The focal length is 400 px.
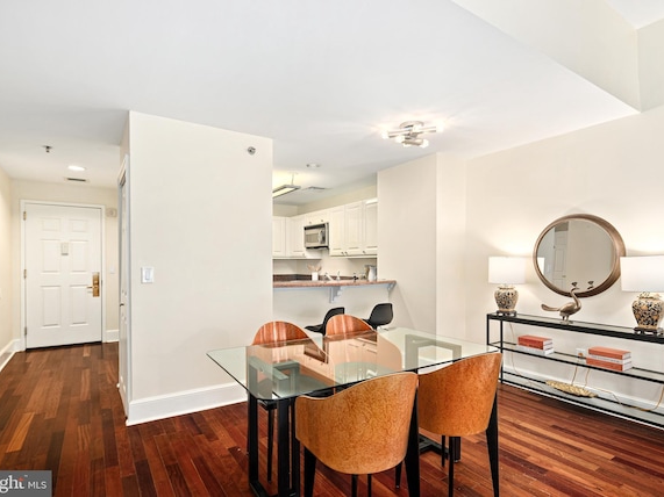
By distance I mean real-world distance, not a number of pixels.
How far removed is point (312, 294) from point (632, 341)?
2941 millimetres

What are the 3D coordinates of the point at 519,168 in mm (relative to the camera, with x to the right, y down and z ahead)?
(1885, -801, 3960)

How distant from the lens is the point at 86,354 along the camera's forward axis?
542cm

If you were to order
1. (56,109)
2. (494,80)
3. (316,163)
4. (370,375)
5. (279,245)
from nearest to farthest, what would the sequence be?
(370,375) < (494,80) < (56,109) < (316,163) < (279,245)

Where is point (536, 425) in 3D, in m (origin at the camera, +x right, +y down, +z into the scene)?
(1.53, 1.32, 2.93)

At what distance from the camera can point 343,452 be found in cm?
160

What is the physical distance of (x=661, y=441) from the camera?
2667 millimetres

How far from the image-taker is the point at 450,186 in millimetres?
4367

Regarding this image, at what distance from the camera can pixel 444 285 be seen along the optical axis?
4283 mm

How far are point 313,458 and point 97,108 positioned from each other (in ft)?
9.34

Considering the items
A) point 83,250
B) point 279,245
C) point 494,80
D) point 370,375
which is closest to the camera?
point 370,375

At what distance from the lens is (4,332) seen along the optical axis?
5051mm

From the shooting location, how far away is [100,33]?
2040 millimetres

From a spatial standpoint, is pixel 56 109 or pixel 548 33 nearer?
pixel 548 33

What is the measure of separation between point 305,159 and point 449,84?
222 centimetres

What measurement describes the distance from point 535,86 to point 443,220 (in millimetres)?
1864

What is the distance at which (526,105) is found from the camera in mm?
2915

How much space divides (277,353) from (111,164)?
11.6ft

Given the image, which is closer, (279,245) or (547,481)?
(547,481)

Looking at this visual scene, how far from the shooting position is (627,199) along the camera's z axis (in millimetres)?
3120

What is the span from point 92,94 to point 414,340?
9.19 ft

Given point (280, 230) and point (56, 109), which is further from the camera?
point (280, 230)

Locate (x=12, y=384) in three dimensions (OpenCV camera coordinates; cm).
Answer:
(-323, 138, 412)
